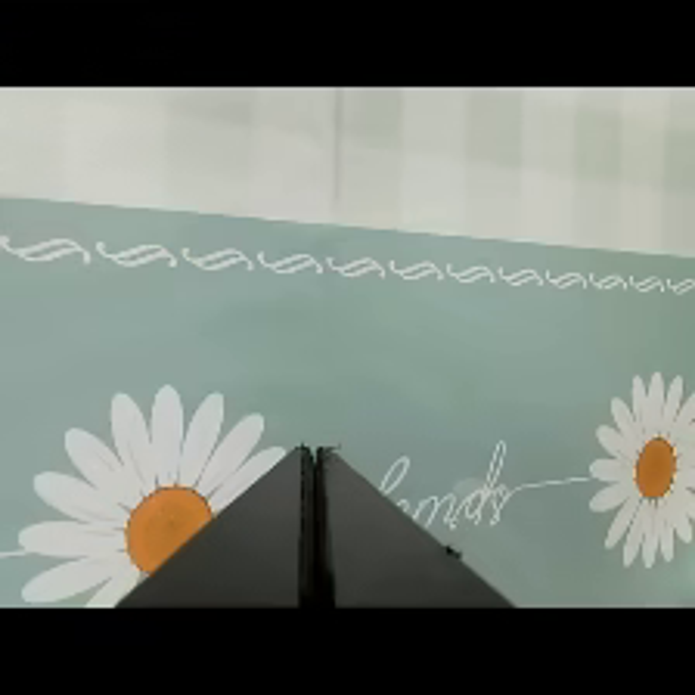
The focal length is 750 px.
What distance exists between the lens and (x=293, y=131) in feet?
1.070

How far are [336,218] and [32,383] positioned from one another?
149mm

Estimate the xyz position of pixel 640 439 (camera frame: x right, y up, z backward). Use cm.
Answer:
(19.3, -4.9, -45.5)

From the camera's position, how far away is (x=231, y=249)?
12.39 inches

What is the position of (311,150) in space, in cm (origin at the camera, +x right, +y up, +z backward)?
(-0.5, 9.3, -33.1)

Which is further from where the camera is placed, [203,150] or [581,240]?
[581,240]

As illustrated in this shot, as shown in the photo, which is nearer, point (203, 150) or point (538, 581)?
point (203, 150)

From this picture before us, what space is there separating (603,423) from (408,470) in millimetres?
142

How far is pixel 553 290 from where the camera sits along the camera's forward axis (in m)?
0.412

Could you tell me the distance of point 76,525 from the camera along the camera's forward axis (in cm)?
28.7

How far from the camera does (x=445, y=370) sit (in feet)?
1.232

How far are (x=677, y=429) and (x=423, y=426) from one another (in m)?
0.203

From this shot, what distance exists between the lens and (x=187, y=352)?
1.007 ft

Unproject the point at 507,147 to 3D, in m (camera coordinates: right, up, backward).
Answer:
(0.095, 0.110, -0.387)

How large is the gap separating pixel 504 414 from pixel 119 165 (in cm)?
23.1

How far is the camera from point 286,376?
1.084 feet

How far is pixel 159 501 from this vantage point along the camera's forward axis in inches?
11.94

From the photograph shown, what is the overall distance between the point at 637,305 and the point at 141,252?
0.301 m

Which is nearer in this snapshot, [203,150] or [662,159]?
[203,150]

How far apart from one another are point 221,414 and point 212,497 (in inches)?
1.40

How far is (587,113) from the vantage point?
16.35 inches
